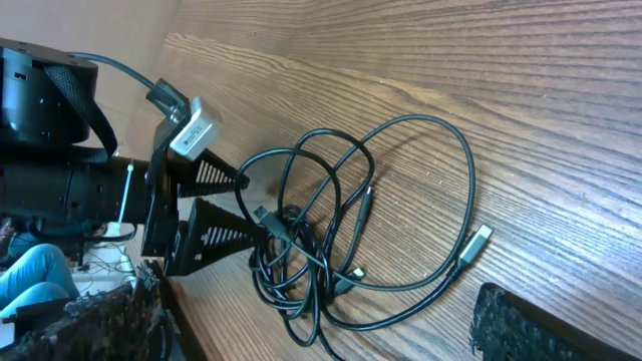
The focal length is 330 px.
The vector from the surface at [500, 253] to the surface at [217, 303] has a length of thirteen inches.
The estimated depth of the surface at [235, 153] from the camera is eighteen inches.
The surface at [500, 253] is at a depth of eight inches.
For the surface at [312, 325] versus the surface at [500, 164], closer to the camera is the surface at [500, 164].
